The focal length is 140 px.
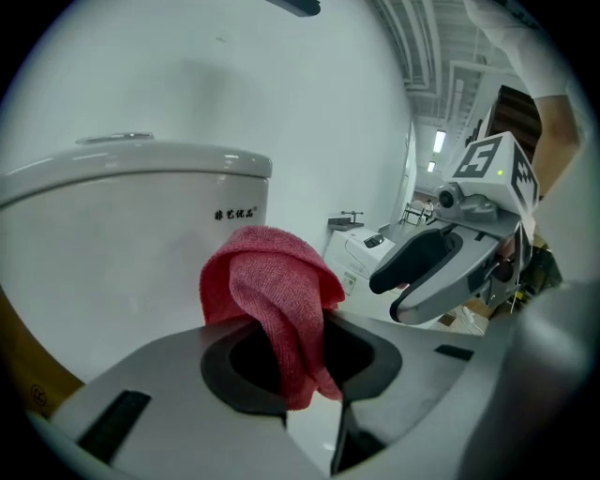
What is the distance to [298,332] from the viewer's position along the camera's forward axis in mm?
71

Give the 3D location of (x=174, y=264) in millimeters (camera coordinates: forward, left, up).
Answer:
(110, 121, -24)

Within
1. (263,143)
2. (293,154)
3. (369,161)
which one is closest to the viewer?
(263,143)

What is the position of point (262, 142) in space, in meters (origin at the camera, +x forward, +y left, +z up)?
(0.343, 0.101, 0.271)

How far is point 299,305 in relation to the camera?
0.075 m

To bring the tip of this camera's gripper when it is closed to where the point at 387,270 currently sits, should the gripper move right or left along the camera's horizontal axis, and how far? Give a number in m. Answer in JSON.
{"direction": "right", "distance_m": 0.084}

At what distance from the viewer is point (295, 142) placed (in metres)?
0.419

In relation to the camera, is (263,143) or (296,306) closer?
(296,306)

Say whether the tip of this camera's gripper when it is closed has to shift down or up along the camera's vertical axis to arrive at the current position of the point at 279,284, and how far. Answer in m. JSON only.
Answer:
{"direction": "up", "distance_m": 0.029}

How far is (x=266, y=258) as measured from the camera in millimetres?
82

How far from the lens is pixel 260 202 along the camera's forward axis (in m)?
0.165

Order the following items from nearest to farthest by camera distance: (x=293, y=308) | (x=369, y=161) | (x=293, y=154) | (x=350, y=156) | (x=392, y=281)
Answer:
(x=293, y=308) → (x=392, y=281) → (x=293, y=154) → (x=350, y=156) → (x=369, y=161)

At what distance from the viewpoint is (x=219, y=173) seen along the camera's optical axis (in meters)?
0.117

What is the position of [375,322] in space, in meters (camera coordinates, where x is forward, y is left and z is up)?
(0.074, -0.047, -0.051)

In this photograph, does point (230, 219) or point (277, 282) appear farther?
point (230, 219)

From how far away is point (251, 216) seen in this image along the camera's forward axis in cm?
16.2

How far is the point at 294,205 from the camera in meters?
0.526

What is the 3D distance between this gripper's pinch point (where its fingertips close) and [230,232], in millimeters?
111

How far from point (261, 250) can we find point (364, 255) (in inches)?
22.04

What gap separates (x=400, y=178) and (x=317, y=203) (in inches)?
87.21

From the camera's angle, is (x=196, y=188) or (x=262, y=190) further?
(x=262, y=190)

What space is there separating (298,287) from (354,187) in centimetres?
91.6

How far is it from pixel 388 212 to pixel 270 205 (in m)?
2.048

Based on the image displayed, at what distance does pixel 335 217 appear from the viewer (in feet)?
2.555

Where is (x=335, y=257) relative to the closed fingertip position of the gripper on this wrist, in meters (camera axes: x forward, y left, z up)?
(0.568, -0.167, -0.031)

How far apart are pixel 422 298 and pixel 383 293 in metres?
0.529

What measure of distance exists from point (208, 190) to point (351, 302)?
688 mm
